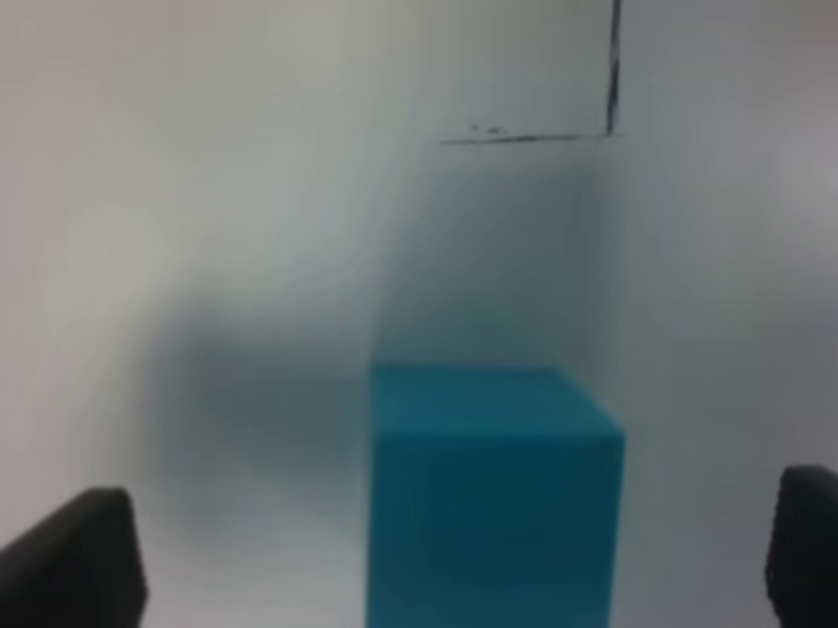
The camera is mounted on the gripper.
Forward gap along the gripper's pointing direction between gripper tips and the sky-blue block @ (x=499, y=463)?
The sky-blue block @ (x=499, y=463) is 0.6 centimetres ahead.
